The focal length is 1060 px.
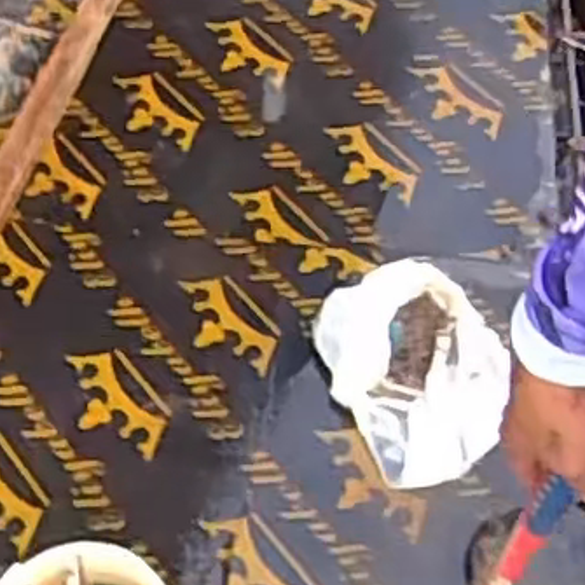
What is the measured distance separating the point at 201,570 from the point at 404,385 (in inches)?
13.22

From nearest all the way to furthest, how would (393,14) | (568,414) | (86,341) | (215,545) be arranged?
(568,414) → (215,545) → (86,341) → (393,14)

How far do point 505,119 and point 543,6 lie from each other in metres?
0.269

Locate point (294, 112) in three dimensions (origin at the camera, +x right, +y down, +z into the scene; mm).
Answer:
(3, -271, 1585)

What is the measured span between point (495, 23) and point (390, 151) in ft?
1.068

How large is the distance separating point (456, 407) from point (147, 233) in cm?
48.3

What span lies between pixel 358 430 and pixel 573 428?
761 mm

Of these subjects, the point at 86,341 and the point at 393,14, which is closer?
the point at 86,341

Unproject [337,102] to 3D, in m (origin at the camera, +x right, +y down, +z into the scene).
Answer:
(0.069, -0.288, 1.594)

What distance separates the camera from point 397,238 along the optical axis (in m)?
1.475

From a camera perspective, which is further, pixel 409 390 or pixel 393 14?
pixel 393 14

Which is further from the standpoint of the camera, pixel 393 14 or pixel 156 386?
pixel 393 14

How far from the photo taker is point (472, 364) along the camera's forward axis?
52.59 inches

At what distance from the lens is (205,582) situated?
1.218 metres

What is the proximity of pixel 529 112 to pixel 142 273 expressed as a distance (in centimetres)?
63.4

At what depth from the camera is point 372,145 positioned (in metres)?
1.551

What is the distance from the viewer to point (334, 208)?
58.96 inches

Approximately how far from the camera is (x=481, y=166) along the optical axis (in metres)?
1.539

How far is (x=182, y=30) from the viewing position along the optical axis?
5.428 feet

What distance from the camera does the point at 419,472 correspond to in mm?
1296

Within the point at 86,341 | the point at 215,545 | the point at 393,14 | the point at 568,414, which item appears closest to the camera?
the point at 568,414

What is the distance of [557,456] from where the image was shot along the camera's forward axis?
1.892 feet

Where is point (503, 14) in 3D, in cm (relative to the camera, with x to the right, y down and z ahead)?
(34.2, -45.0, 170.9)
